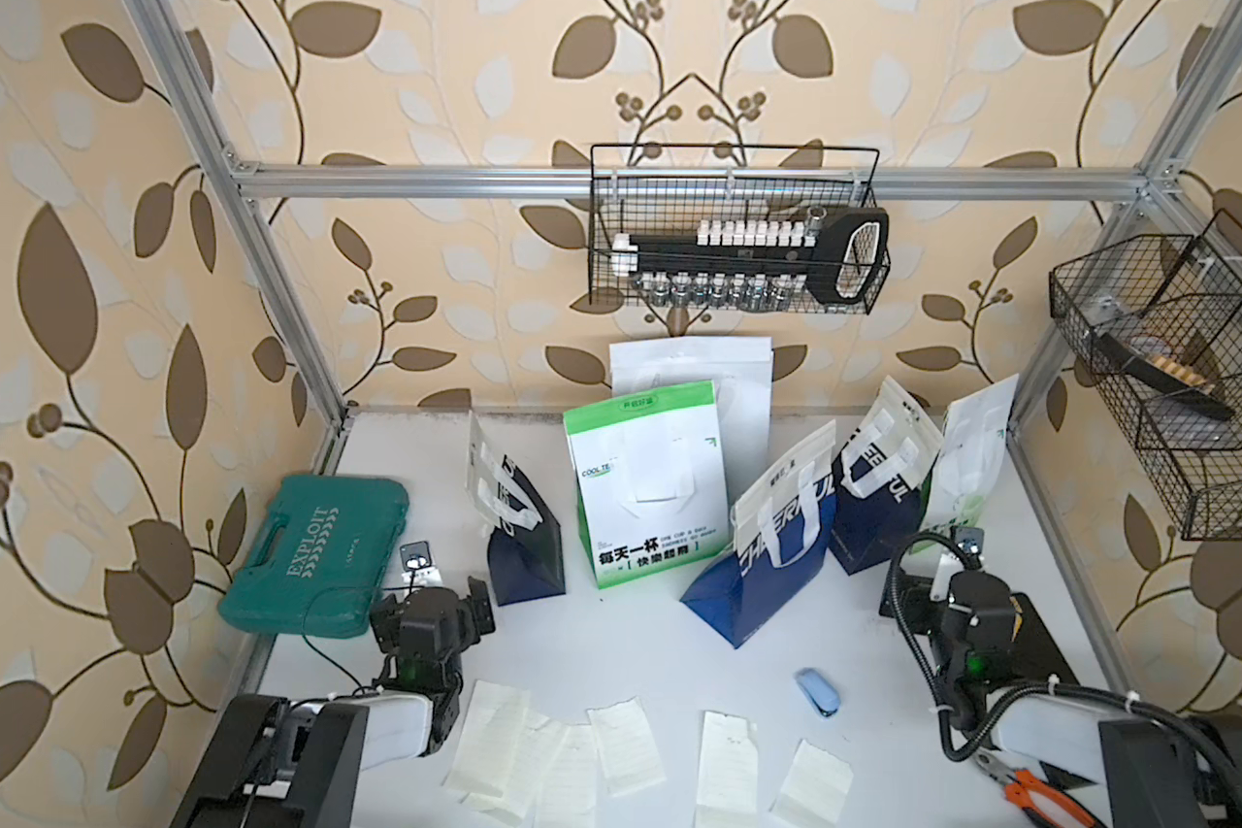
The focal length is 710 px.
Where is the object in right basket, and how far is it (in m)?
(1155, 362), 0.760 m
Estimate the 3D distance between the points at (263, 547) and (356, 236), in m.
0.47
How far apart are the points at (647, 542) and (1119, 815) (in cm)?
60.0
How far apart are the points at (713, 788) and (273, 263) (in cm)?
93.1
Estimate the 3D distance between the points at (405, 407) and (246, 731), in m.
0.84
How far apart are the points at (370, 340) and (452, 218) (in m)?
0.28
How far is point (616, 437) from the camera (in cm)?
89.8
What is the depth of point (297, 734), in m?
0.51
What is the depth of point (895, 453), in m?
0.91
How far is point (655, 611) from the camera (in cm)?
100.0
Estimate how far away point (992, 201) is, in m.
0.98
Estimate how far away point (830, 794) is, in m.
0.83
